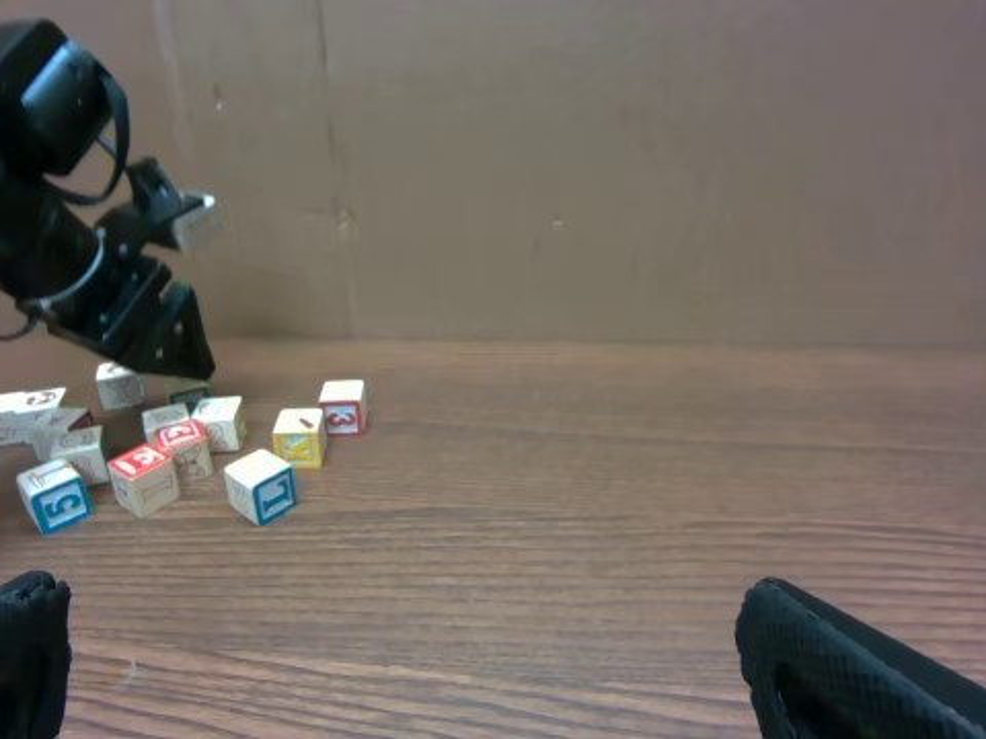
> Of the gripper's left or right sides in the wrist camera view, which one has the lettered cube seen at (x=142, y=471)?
left
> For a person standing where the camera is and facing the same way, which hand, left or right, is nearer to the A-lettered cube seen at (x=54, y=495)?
left
